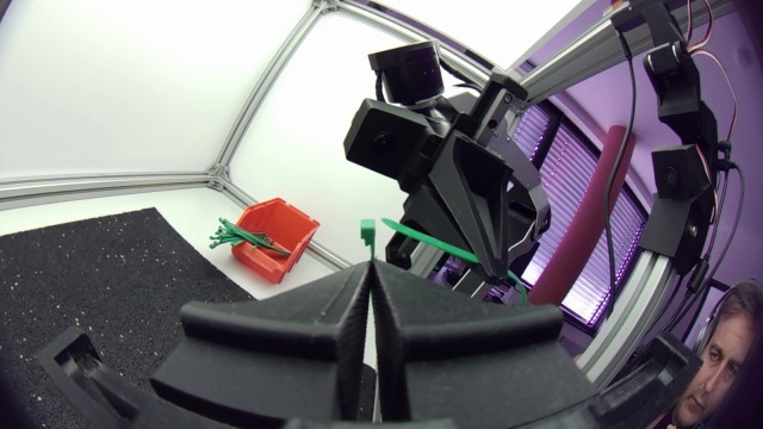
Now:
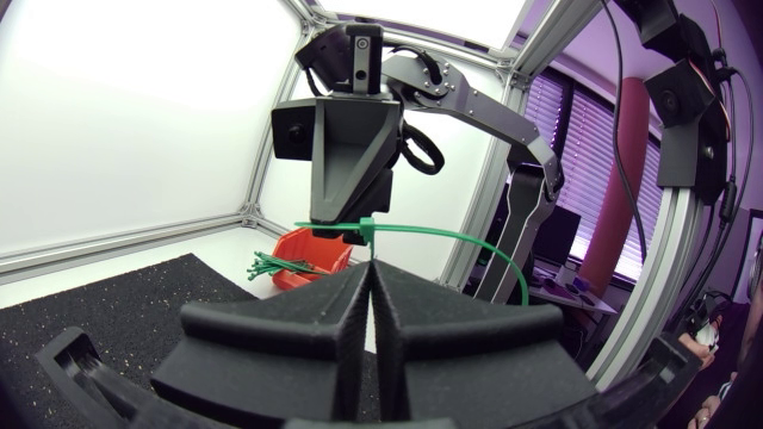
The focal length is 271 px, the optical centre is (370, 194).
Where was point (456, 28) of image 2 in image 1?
[468, 38]
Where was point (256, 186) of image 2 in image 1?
[230, 149]
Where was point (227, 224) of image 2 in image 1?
[193, 182]
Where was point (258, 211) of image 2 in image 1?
[226, 174]
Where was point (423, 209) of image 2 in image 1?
[393, 206]
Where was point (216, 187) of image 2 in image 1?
[190, 142]
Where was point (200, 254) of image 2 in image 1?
[163, 210]
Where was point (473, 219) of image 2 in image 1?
hidden
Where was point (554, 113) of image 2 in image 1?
[535, 140]
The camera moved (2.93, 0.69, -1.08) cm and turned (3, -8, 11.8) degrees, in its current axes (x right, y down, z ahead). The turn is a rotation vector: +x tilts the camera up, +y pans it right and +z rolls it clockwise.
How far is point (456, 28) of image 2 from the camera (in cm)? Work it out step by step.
In image 1: (468, 38)
Lens distortion: too large to triangulate
Depth by eye ≈ 63.7 cm
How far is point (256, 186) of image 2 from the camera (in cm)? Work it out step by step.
In image 1: (230, 149)
Lens distortion: too large to triangulate
Depth by eye ≈ 89.4 cm
